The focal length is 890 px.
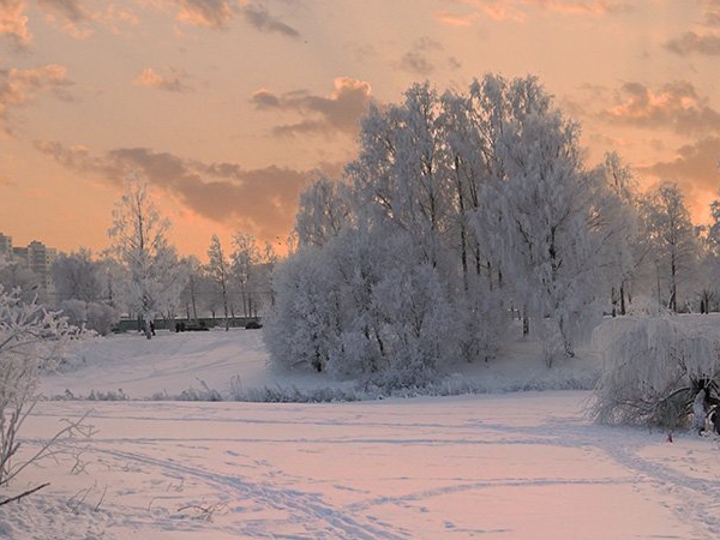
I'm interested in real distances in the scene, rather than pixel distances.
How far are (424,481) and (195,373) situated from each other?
1263 inches

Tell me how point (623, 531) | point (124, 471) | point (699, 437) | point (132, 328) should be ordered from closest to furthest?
1. point (623, 531)
2. point (124, 471)
3. point (699, 437)
4. point (132, 328)

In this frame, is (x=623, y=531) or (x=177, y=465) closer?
(x=623, y=531)

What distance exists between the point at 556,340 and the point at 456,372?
4061 mm

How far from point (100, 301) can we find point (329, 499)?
207 ft

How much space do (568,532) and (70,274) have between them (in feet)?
263

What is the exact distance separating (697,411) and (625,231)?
19734mm

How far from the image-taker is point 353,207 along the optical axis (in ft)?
127

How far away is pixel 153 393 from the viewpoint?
111ft

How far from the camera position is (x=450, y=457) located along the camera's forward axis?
13303 millimetres

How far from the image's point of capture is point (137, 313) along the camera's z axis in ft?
186

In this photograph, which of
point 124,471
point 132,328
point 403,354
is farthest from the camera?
point 132,328

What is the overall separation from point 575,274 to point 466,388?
6.90m

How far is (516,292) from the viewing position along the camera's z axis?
34.8m

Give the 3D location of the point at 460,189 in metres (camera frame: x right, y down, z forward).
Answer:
(4.35, -3.49, 38.17)

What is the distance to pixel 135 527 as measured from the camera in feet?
27.4

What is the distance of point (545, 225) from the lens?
34170 mm

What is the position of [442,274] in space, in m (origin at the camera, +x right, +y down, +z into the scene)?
(3.45, 0.17, 36.97)

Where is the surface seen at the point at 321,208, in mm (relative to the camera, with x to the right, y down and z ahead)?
(-1988, -3303, 48081)

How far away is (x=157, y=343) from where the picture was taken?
51.2m

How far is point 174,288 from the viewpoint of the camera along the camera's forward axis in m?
55.8

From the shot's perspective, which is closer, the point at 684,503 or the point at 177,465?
the point at 684,503

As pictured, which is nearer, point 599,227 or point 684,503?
point 684,503
